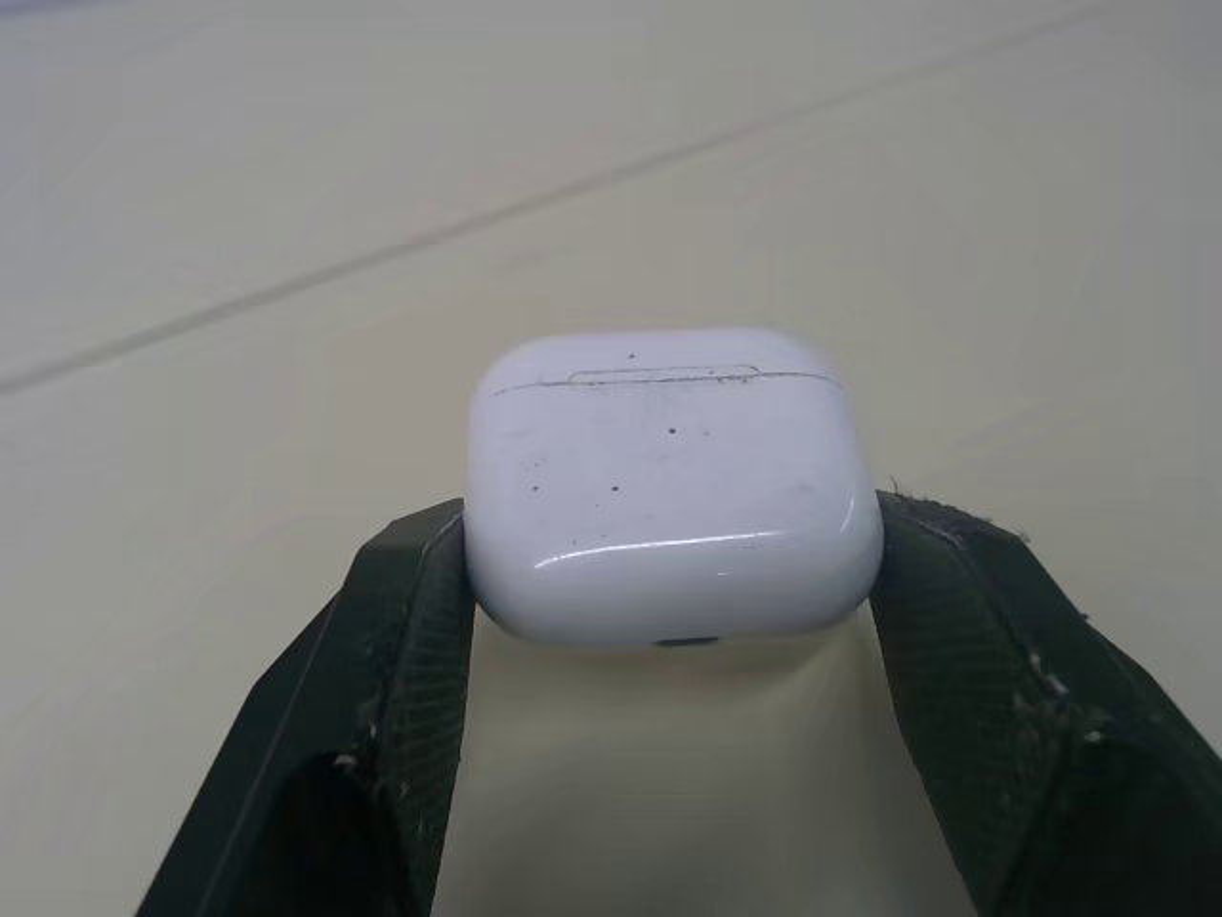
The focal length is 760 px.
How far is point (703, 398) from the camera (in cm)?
9.3
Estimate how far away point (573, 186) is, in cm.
19.8
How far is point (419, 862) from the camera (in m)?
0.07
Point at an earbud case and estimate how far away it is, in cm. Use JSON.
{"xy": [671, 503], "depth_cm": 8.4}
